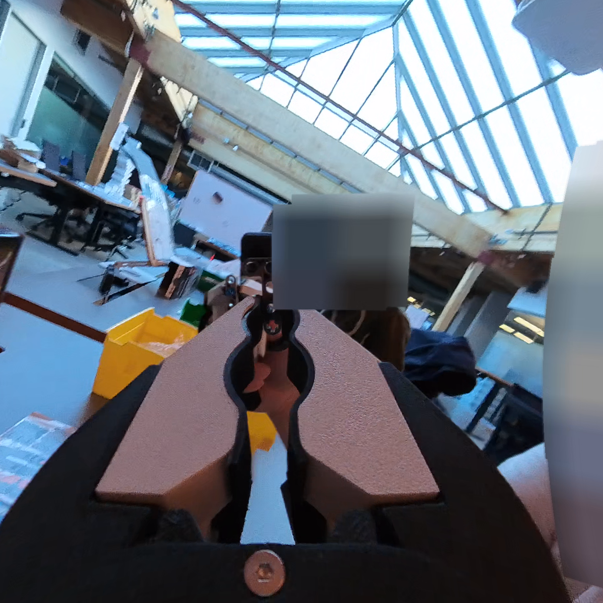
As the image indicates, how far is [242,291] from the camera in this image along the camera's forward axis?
0.250m

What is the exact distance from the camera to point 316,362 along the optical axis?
9.5 cm

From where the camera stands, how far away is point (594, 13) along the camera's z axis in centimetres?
179.5

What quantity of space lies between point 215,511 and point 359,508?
32mm

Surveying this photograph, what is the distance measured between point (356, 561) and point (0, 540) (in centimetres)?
5.8

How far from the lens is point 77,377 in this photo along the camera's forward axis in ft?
1.660

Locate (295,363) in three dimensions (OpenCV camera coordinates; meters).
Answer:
(-0.002, 0.019, 0.102)

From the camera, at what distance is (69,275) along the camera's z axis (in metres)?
0.970

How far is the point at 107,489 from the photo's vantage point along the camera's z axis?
2.35 inches

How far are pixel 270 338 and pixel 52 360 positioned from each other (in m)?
0.443

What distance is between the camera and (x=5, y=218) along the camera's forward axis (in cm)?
397.2

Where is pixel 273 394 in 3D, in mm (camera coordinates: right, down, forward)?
(-30, 97, 348)

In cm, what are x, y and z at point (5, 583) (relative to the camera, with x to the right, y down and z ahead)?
(-4.4, 4.2, 4.6)

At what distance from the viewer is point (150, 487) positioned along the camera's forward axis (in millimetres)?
61

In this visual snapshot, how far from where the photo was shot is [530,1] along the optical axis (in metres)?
1.893
